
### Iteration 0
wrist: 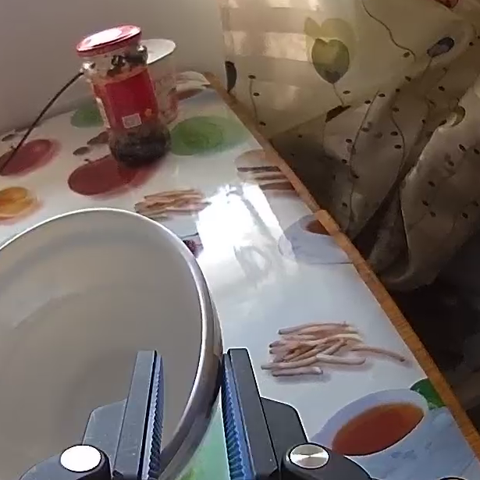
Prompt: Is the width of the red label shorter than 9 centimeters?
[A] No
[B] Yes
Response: B

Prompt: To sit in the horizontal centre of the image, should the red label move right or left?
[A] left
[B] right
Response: B

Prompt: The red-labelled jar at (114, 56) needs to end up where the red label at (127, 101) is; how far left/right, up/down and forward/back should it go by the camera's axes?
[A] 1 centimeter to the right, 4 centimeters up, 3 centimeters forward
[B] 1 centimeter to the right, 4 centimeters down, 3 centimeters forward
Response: B


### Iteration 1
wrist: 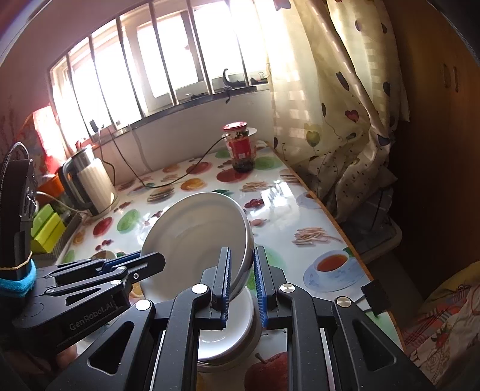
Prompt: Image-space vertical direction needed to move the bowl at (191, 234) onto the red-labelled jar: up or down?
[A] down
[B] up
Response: B

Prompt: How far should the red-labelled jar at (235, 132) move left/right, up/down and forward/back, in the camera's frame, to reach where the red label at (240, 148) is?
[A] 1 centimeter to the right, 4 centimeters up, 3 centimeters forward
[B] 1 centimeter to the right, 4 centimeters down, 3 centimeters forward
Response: B

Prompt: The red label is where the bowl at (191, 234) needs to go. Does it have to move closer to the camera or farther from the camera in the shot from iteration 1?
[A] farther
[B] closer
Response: A

